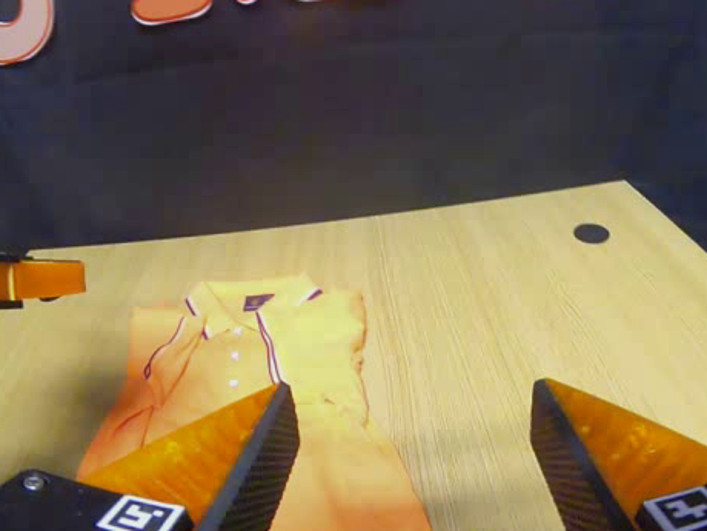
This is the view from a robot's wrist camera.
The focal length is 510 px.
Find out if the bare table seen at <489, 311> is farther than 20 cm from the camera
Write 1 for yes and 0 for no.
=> 1
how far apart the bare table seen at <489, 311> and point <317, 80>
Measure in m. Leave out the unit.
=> 0.391
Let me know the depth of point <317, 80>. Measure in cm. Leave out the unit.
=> 59.8
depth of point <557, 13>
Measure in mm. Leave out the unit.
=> 517
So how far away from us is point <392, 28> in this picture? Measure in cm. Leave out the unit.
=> 54.2
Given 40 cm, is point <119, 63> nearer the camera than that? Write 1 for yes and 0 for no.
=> 0
